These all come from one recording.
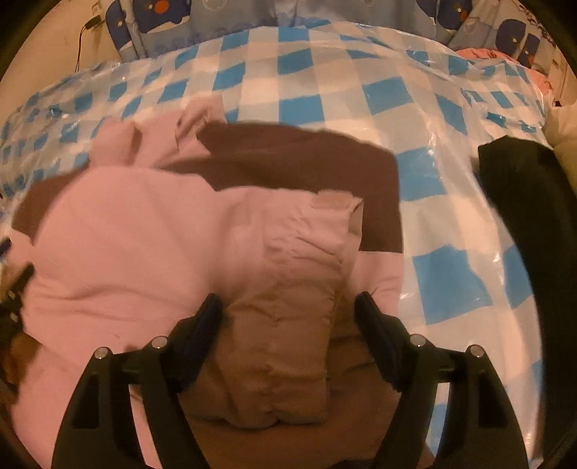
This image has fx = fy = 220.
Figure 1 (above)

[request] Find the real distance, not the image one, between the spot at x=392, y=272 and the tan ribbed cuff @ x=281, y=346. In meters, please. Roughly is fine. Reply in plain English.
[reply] Somewhere around 0.08 metres.
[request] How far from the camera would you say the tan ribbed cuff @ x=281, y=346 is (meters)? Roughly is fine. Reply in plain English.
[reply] Its depth is about 0.08 metres.
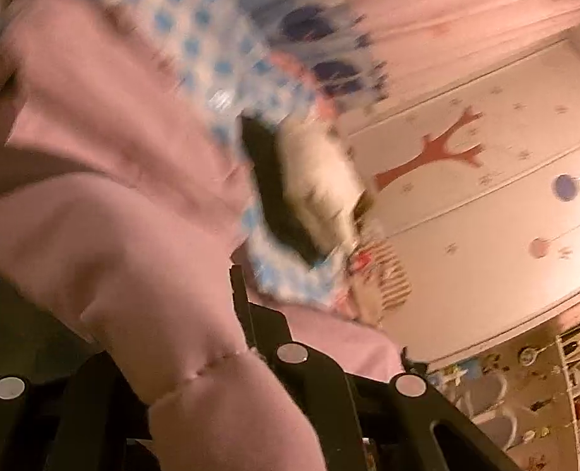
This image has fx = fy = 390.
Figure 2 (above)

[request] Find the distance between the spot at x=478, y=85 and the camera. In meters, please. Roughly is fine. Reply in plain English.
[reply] 1.89 metres or so.
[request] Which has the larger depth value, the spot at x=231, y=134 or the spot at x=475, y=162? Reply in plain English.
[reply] The spot at x=475, y=162 is deeper.
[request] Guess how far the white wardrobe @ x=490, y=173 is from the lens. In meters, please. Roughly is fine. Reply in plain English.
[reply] The camera is 1.75 metres from the white wardrobe @ x=490, y=173.
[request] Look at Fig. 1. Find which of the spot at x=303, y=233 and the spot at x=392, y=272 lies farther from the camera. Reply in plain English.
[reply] My answer is the spot at x=392, y=272.
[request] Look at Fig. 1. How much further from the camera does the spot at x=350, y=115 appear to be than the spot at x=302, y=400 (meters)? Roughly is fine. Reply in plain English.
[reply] That's about 0.14 metres.
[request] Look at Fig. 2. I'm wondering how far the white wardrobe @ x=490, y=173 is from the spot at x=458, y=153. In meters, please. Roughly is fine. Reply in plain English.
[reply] About 0.20 metres, straight-line.
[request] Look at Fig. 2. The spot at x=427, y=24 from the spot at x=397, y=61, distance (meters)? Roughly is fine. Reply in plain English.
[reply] Around 0.25 metres, point to point.
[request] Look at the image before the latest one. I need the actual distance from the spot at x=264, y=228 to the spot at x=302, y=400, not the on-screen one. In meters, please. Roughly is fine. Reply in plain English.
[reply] My estimate is 0.08 metres.
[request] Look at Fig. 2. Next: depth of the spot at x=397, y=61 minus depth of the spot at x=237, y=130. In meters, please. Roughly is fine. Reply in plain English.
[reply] By about 0.64 metres.
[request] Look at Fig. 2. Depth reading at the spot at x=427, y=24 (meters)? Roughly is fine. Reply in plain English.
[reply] Roughly 1.45 metres.
